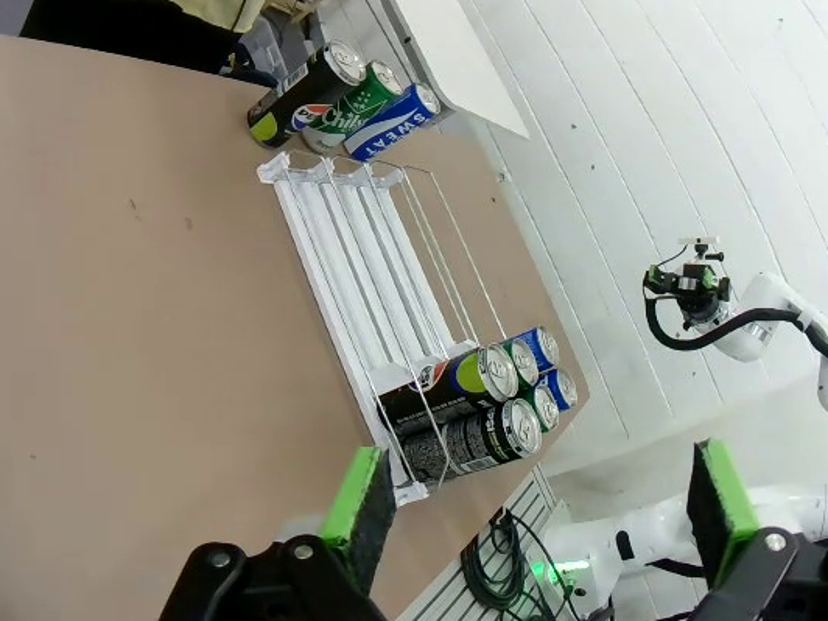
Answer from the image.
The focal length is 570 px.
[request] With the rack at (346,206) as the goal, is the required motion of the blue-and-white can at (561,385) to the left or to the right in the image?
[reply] left
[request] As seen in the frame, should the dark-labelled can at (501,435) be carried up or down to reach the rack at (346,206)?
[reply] up
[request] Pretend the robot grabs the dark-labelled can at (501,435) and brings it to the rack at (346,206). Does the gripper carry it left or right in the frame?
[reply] left
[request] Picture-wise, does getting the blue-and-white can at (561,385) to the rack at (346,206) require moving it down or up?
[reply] up
